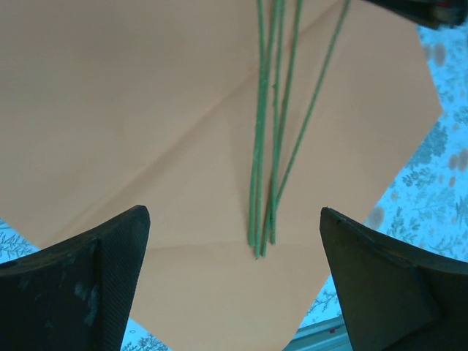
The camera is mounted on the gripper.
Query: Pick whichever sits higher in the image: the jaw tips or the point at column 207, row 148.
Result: The point at column 207, row 148.
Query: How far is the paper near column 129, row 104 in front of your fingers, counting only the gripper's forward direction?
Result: 13.0 centimetres.
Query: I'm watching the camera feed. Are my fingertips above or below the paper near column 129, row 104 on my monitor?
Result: Below.
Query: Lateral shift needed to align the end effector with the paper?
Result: Left: 9.4 centimetres.
